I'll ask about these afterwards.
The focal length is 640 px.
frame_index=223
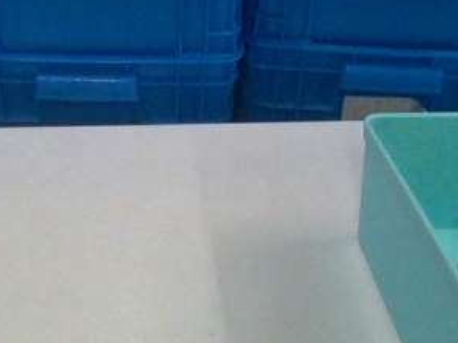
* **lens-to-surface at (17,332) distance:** 40.3 centimeters
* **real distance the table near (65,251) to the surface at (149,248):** 6.3 centimeters
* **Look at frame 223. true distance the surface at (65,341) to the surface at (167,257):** 10.0 centimeters
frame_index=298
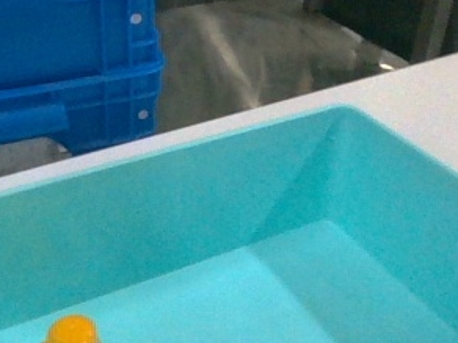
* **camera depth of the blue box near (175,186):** 41.9 centimeters
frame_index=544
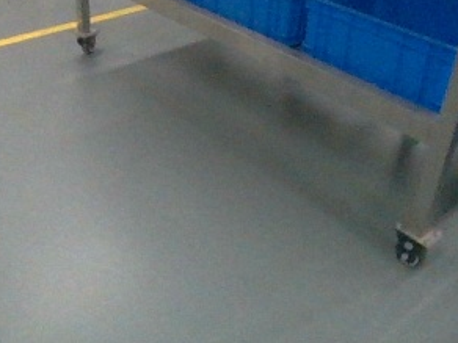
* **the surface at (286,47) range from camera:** 167.2 centimeters
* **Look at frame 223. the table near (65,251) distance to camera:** 46.7 centimeters
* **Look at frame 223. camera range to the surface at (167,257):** 46.8 centimeters
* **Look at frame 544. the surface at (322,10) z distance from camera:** 155.2 centimeters
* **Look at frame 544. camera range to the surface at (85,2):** 234.2 centimeters
